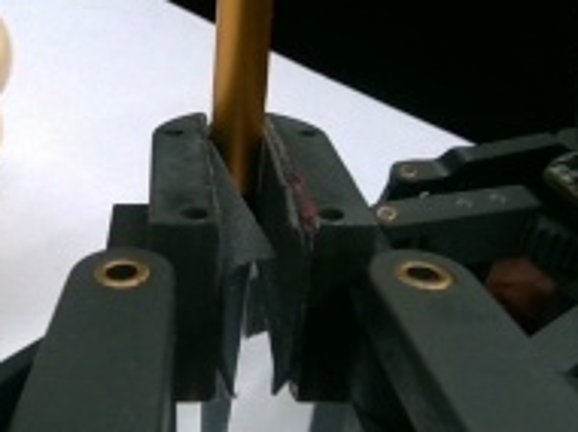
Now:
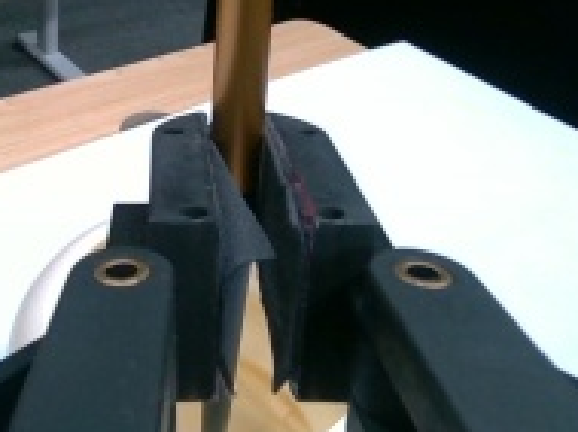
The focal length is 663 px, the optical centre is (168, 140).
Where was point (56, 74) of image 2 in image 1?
out of view
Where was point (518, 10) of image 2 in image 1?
out of view
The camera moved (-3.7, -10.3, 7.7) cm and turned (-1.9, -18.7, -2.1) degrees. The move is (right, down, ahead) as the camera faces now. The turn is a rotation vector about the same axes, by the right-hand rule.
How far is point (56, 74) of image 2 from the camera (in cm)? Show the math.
Same point in image 1: out of view, so can't triangulate
Estimated depth ≈ 180.7 cm
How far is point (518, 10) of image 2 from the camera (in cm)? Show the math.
Same point in image 1: out of view, so can't triangulate
Estimated depth ≈ 104.6 cm
